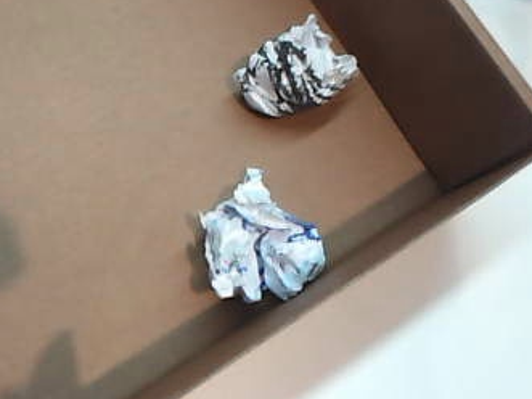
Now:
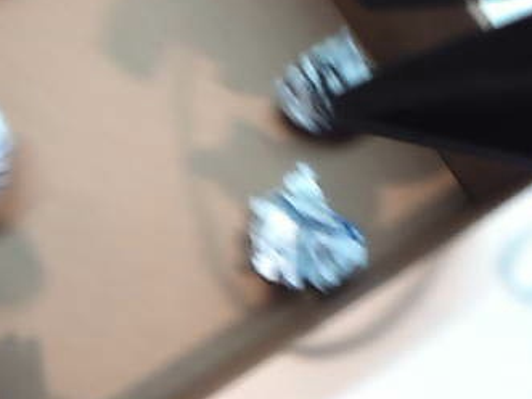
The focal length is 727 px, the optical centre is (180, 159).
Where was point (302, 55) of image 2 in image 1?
[261, 37]
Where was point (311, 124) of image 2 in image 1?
[272, 110]
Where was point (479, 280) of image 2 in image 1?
[452, 281]
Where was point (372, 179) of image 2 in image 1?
[338, 173]
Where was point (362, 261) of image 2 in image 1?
[323, 262]
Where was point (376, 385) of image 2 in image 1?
[341, 394]
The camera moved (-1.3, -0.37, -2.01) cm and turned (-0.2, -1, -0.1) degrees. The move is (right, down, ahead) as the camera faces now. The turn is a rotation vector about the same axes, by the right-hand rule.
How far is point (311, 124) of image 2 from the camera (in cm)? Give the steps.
Match in image 1: (272, 110)
Lens distortion: small
Without the rotation = (272, 110) rotated by (0.2, 1, 0.1) degrees = (285, 108)
Disparity in x = 285 − 311 = -26 px
Pixels from centre = 285 − 180 = 105 px
Depth = (focal length × move right − pixels from centre × move ahead) / disparity = (727 × (-1.3) − 105 × (-2.01)) / (-26) = (-945.1 − (-211.05)) / (-26) = -734.05 / (-26) = 28.2 cm
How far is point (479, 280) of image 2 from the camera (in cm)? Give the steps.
Match in image 1: (452, 281)
Lens distortion: small
Without the rotation = (452, 281) rotated by (0.2, 1, 0.1) degrees = (466, 280)
Disparity in x = 466 − 479 = -13 px
Pixels from centre = 466 − 180 = 286 px
Depth = (focal length × move right − pixels from centre × move ahead) / disparity = (727 × (-1.3) − 286 × (-2.01)) / (-13) = (-945.1 − (-574.86)) / (-13) = -370.24 / (-13) = 28.5 cm
